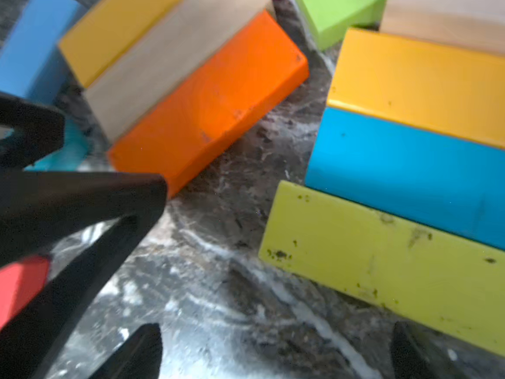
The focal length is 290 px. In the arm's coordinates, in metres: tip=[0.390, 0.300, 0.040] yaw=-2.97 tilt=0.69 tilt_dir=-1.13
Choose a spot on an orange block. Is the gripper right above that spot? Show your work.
Orange block: at (251, 75)
Where the gripper would land: (285, 317)
Offset right in the picture ≈ -0.011 m
Offset up in the picture ≈ 0.088 m
Picture right, in the arm's axes = (cos(yaw), sin(yaw)) = (cos(-2.97), sin(-2.97)) = (-0.985, -0.171)
Picture up, in the arm's axes = (-sin(yaw), cos(yaw)) = (0.171, -0.985)
Move = offset right × picture right + offset up × picture up = -0.011 × (-0.985, -0.171) + 0.088 × (0.171, -0.985) = (0.026, -0.085) m
Target = tip + move = (0.390, 0.300) + (0.026, -0.085) = (0.416, 0.215) m
Distance to move = √(0.026² + (-0.085)²) = 0.089 m
Lined up (within 0.02 m)? 0.089 ≥ 0.02, so no
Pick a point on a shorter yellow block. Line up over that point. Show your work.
Shorter yellow block: at (469, 289)
Where the gripper would land: (285, 317)
Offset right in the picture ≈ 0.061 m
Offset up in the picture ≈ 0.015 m
Picture right, in the arm's axes = (cos(yaw), sin(yaw)) = (cos(-2.97), sin(-2.97)) = (-0.985, -0.171)
Picture up, in the arm's axes = (-sin(yaw), cos(yaw)) = (0.171, -0.985)
Move = offset right × picture right + offset up × picture up = 0.061 × (-0.985, -0.171) + 0.015 × (0.171, -0.985) = (-0.058, -0.025) m
Target = tip + move = (0.390, 0.300) + (-0.058, -0.025) = (0.332, 0.275) m
Distance to move = √((-0.058)² + (-0.025)²) = 0.063 m
Lined up already (within 0.02 m)? 0.063 ≥ 0.02, so no
